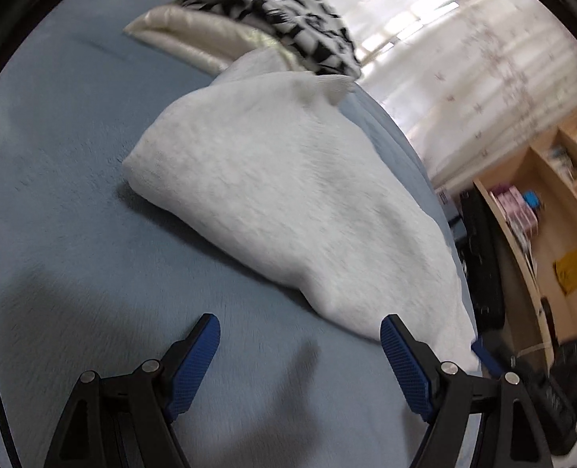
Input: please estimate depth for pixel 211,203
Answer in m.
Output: Around 0.119 meters.
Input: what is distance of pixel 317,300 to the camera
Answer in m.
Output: Maybe 0.155 meters.
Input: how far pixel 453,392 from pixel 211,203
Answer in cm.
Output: 13.1 centimeters
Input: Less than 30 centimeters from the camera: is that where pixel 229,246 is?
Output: yes
